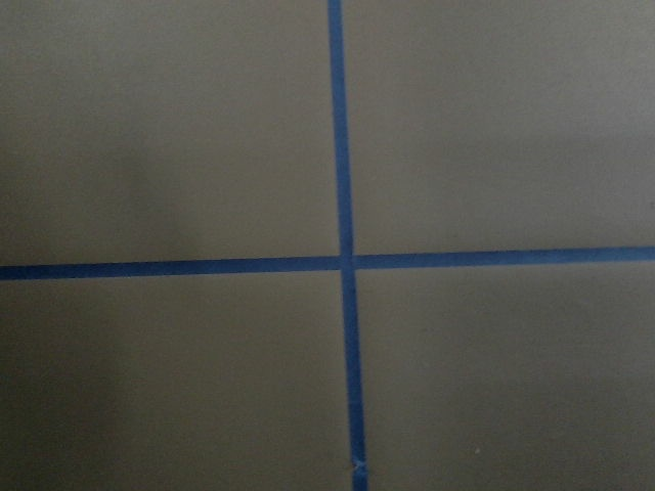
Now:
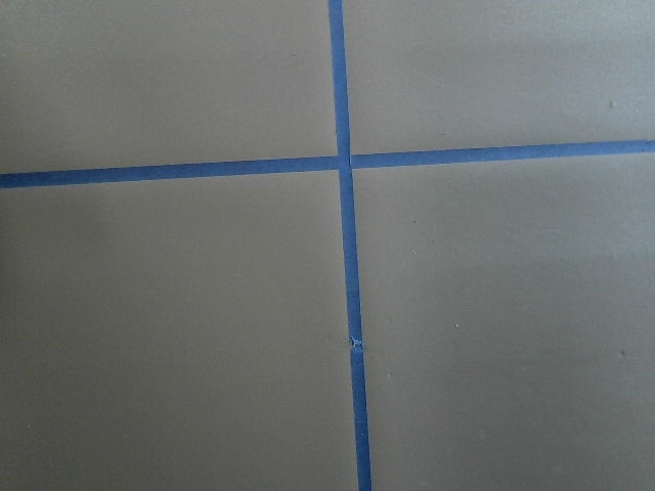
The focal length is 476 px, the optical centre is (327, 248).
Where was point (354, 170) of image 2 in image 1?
[357, 271]
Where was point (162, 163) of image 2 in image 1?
[158, 259]
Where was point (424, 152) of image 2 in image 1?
[434, 254]
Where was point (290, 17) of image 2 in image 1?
[295, 115]
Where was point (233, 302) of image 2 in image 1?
[221, 410]
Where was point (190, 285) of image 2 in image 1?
[177, 390]
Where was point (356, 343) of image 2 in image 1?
[359, 464]
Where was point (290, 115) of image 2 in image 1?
[291, 212]
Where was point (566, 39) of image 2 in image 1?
[594, 135]
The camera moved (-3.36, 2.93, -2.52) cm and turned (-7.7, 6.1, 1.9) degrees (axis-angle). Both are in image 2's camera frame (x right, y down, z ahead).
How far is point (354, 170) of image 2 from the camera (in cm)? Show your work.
Match in image 1: (357, 271)
Lens distortion: small
With the camera's turn undone = (357, 271) rotated by (7.7, -6.1, -1.9) degrees = (306, 207)
Disparity in x = 306 − 354 = -48 px
Pixels from centre = 306 − 327 = -21 px
Depth = (focal length × move right − pixels from centre × move ahead) ÷ disparity = (476 × (-3.36) − (-21) × (-2.52)) ÷ (-48) = (-1599.36 − 52.92) ÷ (-48) = -1652.28 ÷ (-48) = 34.4 cm
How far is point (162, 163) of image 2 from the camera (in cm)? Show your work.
Match in image 1: (158, 259)
Lens distortion: small
With the camera's turn undone = (158, 259) rotated by (7.7, -6.1, -1.9) degrees = (97, 201)
Disparity in x = 97 − 162 = -65 px
Pixels from centre = 97 − 327 = -230 px
Depth = (focal length × move right − pixels from centre × move ahead) ÷ disparity = (476 × (-3.36) − (-230) × (-2.52)) ÷ (-65) = (-1599.36 − 579.6) ÷ (-65) = -2178.96 ÷ (-65) = 33.5 cm
